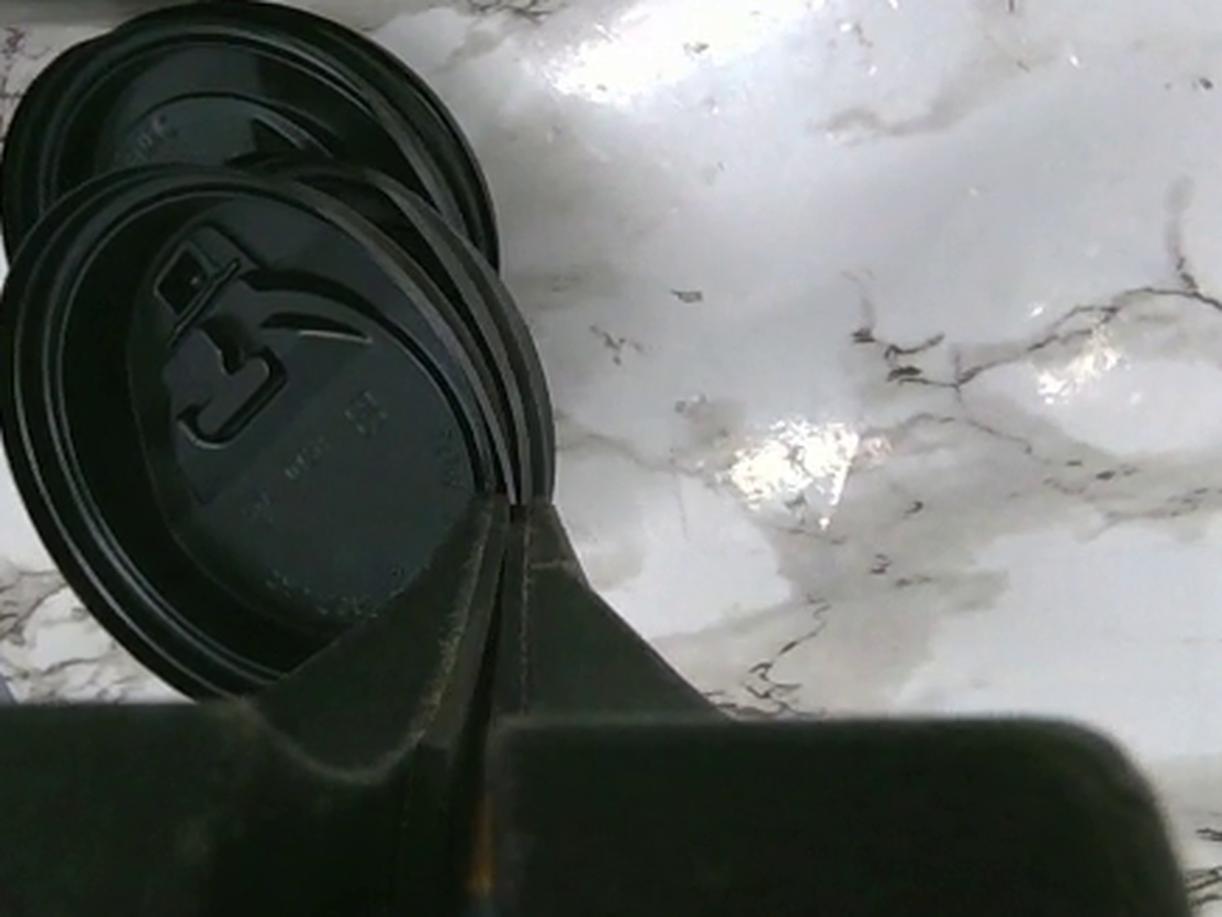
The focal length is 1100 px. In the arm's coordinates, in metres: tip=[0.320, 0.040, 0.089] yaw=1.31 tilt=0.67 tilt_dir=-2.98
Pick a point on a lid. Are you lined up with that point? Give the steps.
Lid: pixel (250, 410)
Where the gripper would land if lowered straight down: (643, 380)
Gap right in the picture ≈ -0.057 m
Gap up in the picture ≈ 0.003 m
Picture right, in the arm's axes = (cos(yaw), sin(yaw)) = (cos(1.31), sin(1.31)) = (0.258, 0.966)
Picture up, in the arm's axes = (-sin(yaw), cos(yaw)) = (-0.966, 0.258)
Move = gap right * picture right + gap up * picture up = -0.057 * (0.258, 0.966) + 0.003 * (-0.966, 0.258) = (-0.018, -0.054) m
Goal = tip + move = (0.320, 0.040) + (-0.018, -0.054) = (0.302, -0.014) m
Distance to move = sqrt((-0.018)^2 + (-0.054)^2) = 0.057 m
Lined up (within 0.02 m)? 0.057 >= 0.02, so no
